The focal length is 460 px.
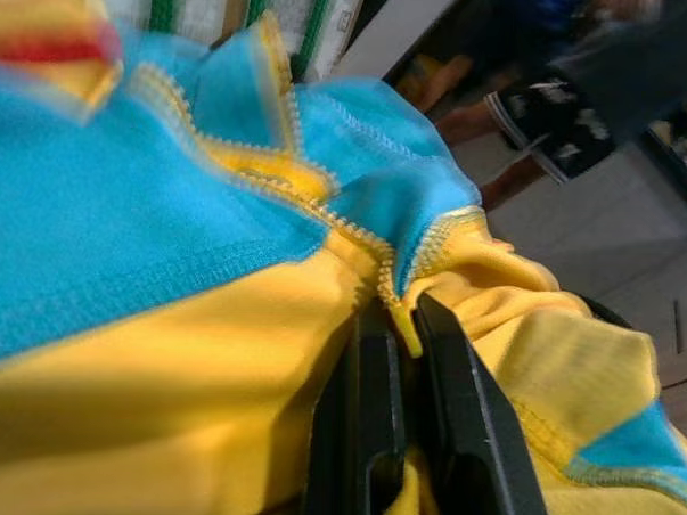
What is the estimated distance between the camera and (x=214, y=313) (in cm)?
8.3

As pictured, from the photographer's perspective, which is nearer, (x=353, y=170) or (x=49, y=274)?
(x=49, y=274)

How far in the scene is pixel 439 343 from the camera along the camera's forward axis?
0.279ft

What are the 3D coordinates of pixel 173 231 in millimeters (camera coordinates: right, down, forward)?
(-31, -5, 85)

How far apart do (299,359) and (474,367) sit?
34 millimetres

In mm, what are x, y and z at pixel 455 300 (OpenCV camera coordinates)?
(29, 11, 118)

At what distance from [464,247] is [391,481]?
69 mm

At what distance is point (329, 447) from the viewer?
0.230 ft

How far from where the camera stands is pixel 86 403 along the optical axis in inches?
2.68

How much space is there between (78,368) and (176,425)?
0.064 ft

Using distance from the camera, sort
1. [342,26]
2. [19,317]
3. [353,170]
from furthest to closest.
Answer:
[342,26], [353,170], [19,317]

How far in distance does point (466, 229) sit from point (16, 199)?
100mm

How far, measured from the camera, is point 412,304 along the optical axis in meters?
0.103

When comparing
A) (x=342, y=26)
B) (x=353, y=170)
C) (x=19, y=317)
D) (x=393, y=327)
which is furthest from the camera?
(x=342, y=26)

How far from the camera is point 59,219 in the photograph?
74mm

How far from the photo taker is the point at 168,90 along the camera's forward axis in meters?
0.119

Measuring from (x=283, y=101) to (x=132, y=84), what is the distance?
0.045m

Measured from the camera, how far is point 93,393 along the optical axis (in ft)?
0.224

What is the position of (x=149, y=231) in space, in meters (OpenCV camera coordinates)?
(-0.034, -0.005, 0.082)

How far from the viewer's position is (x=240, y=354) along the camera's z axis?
0.086 m

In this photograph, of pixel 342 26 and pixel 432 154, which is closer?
pixel 432 154

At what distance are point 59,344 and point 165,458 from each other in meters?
0.026
